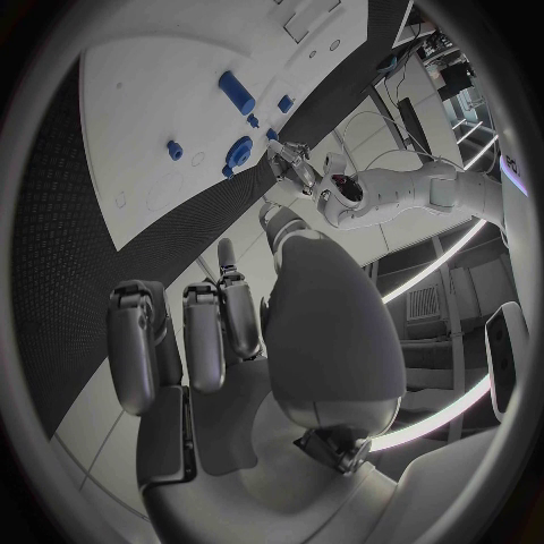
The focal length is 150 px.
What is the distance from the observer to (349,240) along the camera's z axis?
1.447 m

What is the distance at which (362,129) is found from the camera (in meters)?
0.965

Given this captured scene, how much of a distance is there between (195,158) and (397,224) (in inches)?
67.39

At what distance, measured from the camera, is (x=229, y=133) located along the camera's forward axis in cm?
19.9

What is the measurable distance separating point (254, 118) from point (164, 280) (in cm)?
59.7

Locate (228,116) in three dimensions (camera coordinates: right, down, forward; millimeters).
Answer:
(-53, -168, 162)

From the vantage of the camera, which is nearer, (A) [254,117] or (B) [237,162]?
(A) [254,117]

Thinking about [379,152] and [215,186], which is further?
[379,152]

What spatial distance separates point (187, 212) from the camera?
322mm

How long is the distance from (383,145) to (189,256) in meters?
1.615

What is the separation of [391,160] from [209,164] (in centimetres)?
153.1

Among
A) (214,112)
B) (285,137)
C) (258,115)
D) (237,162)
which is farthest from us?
(285,137)

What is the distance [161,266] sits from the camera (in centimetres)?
42.7

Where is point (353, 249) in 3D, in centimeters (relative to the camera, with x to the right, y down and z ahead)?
(89.4, -18.3, 145.9)

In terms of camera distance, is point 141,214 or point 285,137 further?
point 285,137

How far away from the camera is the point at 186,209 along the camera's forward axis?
0.305 meters

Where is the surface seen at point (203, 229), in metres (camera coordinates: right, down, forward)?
(-0.241, -0.126, 0.536)

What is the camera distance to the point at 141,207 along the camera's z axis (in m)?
0.159

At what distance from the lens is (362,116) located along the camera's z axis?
894mm

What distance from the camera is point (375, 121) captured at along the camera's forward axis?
854 mm

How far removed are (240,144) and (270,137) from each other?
10.3cm

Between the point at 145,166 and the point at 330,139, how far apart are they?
155.6 cm

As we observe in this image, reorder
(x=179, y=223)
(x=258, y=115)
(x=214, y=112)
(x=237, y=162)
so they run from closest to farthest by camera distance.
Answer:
(x=214, y=112) < (x=258, y=115) < (x=237, y=162) < (x=179, y=223)
